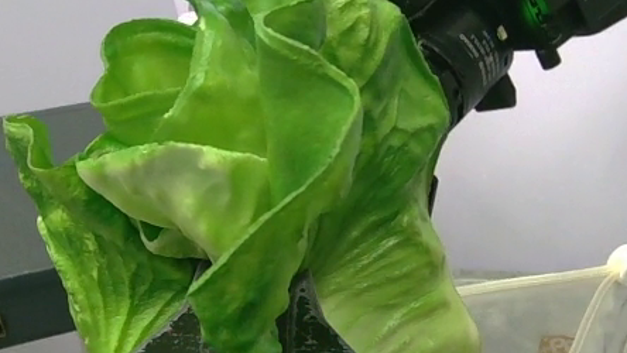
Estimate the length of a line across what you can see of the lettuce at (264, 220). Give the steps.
Physical size ≈ 9.0 cm
Edge pixels: (70, 295), (438, 155)
Apparent size = √((438 − 70)² + (295 − 155)²) = 394 px
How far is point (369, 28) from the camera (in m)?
0.13
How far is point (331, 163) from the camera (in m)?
0.10
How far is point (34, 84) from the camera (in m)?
0.77
